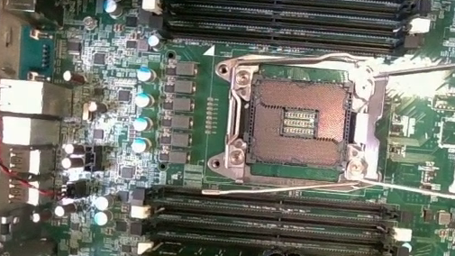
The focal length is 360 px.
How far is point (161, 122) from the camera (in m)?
0.213
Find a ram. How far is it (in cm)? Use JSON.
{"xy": [214, 251], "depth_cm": 21.0}
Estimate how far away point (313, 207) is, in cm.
21.0
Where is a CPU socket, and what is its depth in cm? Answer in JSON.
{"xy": [296, 119], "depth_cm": 21.0}
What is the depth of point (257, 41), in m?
0.205
